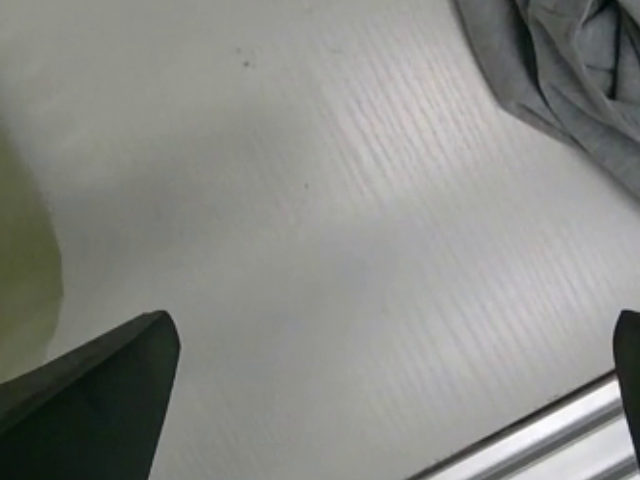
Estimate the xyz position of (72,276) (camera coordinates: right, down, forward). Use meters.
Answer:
(-0.105, 0.016, 0.336)

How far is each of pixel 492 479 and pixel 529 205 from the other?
0.426 ft

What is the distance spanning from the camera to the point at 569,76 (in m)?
0.304

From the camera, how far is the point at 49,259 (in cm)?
31.4

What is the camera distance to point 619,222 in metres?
0.342

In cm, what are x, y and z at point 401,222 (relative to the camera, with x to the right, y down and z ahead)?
(3.7, -0.8, 33.8)

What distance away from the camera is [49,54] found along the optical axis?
32.7cm

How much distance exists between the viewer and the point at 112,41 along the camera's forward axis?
0.327 m

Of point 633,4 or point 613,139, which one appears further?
point 613,139

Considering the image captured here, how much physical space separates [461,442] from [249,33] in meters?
0.208

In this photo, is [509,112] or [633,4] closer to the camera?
[633,4]

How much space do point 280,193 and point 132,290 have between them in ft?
0.251

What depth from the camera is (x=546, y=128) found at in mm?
333

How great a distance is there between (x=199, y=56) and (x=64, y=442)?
0.811 ft

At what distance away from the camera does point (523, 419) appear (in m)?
0.350

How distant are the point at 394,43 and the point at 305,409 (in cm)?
16.8

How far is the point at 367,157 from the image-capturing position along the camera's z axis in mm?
335

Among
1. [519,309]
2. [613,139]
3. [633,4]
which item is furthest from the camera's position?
[519,309]

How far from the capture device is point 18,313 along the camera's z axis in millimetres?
250

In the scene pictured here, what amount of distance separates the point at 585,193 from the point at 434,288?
8.3cm

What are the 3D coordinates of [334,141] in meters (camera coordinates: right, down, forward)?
(0.007, -0.043, 0.334)

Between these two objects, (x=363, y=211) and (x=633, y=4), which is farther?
(x=363, y=211)

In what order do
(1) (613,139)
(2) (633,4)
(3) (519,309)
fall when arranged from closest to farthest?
(2) (633,4), (1) (613,139), (3) (519,309)
